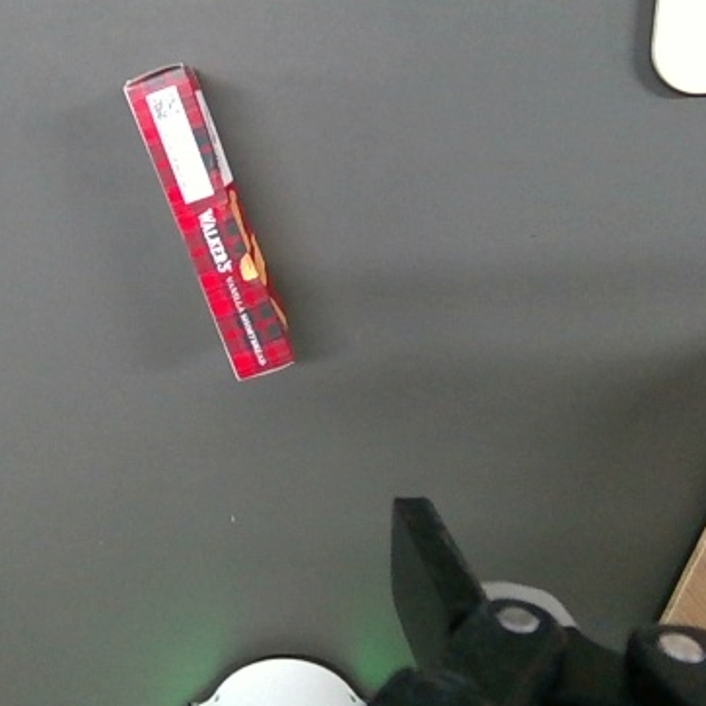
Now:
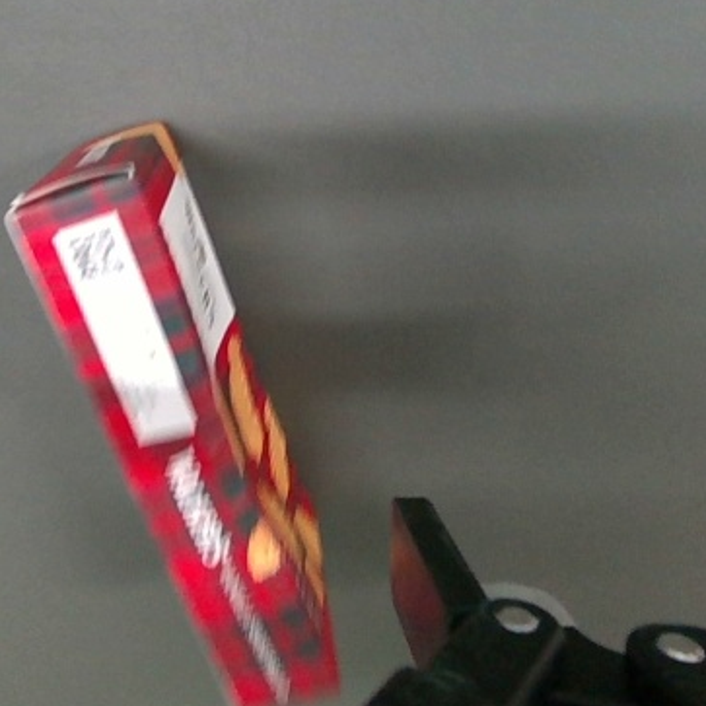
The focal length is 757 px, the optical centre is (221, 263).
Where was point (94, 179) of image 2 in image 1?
[164, 70]
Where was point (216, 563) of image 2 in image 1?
[225, 270]
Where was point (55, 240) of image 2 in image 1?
[146, 98]
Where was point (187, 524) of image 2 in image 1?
[209, 246]
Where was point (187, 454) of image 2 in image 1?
[210, 209]
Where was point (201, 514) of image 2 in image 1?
[217, 242]
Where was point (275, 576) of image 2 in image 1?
[255, 283]
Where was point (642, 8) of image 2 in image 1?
[445, 0]
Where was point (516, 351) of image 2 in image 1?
[397, 199]
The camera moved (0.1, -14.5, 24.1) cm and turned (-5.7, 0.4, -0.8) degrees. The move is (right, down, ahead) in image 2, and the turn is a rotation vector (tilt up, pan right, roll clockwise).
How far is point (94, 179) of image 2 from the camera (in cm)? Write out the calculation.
Match in image 1: (164, 70)
Lens distortion: small
With the camera's turn undone = (164, 70) rotated by (5.7, -0.4, 0.8) degrees = (160, -14)
Parallax in y = -14 - 179 = -193 px
Pixels from centre = -14 - 263 = -277 px
Depth = (focal length * move down - pixels from centre * move ahead) / parallax = (757 * (-14.5) - (-277) * 24.1) / (-193) = (-10976.5 - (-6675.7)) / (-193) = -4300.8 / (-193) = 22.3 cm
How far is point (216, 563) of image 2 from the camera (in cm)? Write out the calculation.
Match in image 1: (225, 270)
Lens distortion: small
With the camera's turn undone = (225, 270) rotated by (5.7, -0.4, 0.8) degrees = (220, 195)
Parallax in y = 195 - 563 = -368 px
Pixels from centre = 195 - 263 = -68 px
Depth = (focal length * move down - pixels from centre * move ahead) / parallax = (757 * (-14.5) - (-68) * 24.1) / (-368) = (-10976.5 - (-1638.8)) / (-368) = -9337.7 / (-368) = 25.4 cm
